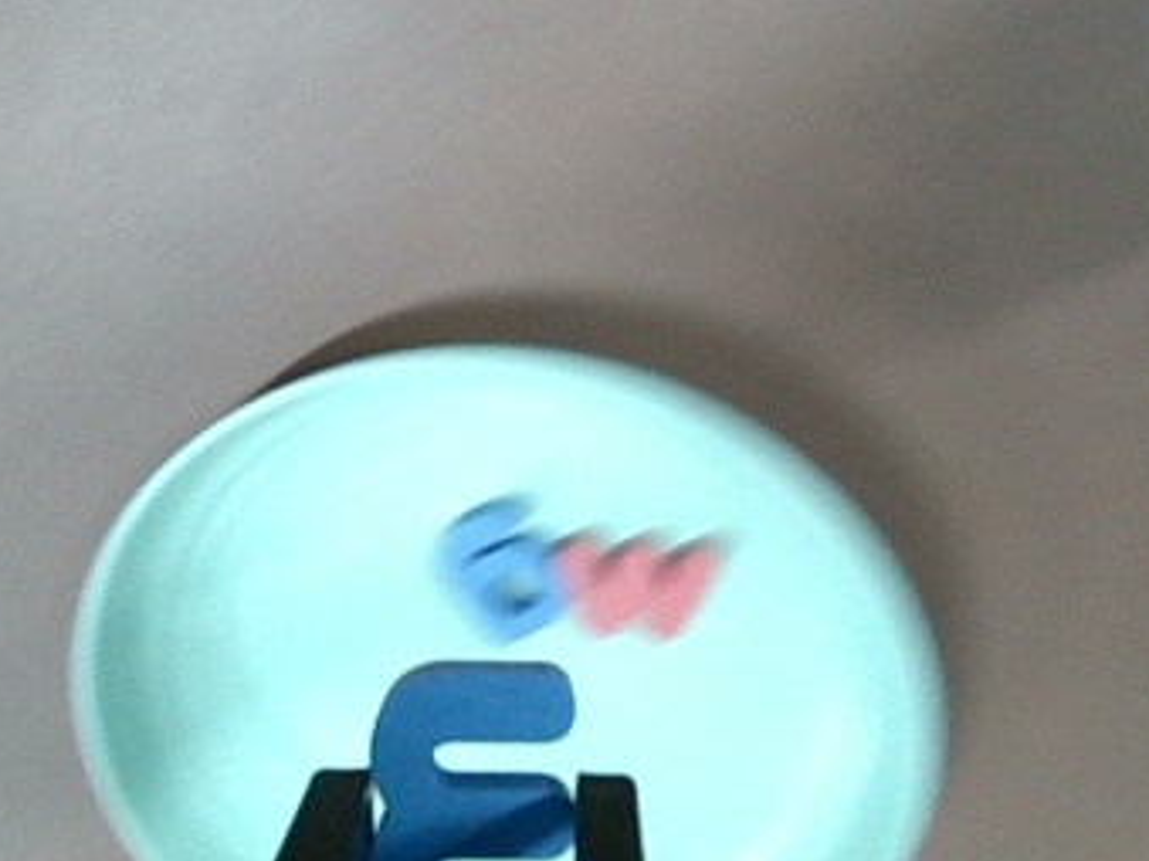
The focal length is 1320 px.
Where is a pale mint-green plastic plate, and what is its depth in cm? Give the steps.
Position in the image: (266, 588)
Endpoints: (88, 589), (942, 699)
Span in the image = sqrt((942 - 88)^2 + (699 - 589)^2) = 861 px
Physical span: about 19.3 cm
Depth = focal length * physical span / span in the image = 1320 * 19.3 / 861 = 29.6 cm
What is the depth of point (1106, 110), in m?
0.263
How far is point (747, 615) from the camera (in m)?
0.309
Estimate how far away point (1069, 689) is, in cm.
31.7
